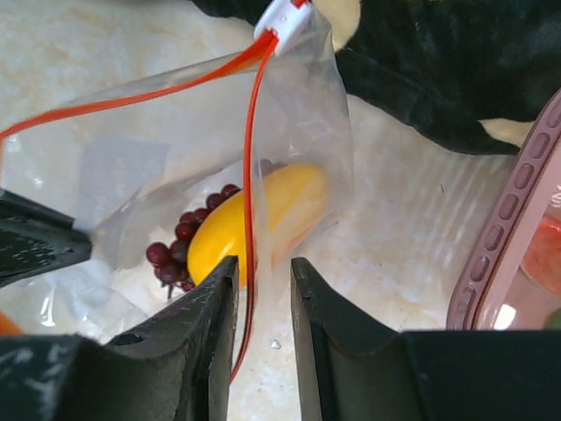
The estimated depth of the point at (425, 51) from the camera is 24.4 centimeters.
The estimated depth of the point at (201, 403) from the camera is 7.0 centimeters.
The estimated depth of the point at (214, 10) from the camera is 34.3 centimeters.
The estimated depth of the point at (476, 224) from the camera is 33.1 centimeters.
